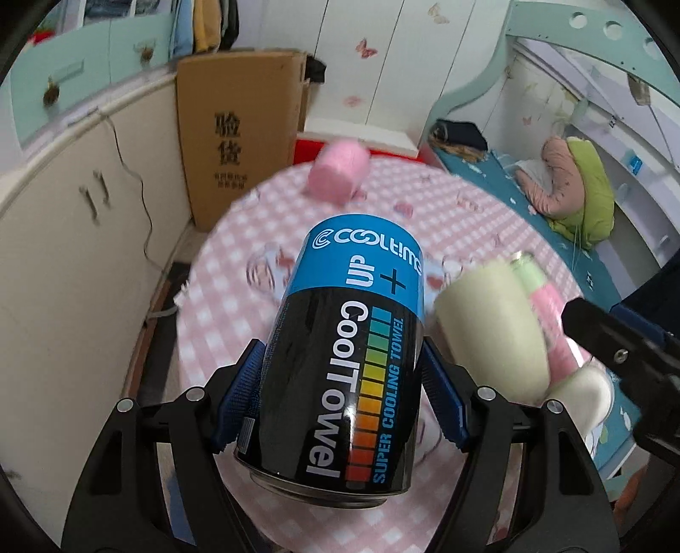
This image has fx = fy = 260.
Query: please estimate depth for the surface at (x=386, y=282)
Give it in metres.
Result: 0.099m
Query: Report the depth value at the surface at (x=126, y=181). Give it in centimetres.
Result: 54.7cm
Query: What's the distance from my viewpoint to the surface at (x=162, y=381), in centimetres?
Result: 71.3cm
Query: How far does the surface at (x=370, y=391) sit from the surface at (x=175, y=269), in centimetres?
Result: 119.1cm
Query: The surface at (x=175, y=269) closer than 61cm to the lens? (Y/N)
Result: N
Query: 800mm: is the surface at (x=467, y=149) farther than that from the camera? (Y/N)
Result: Y
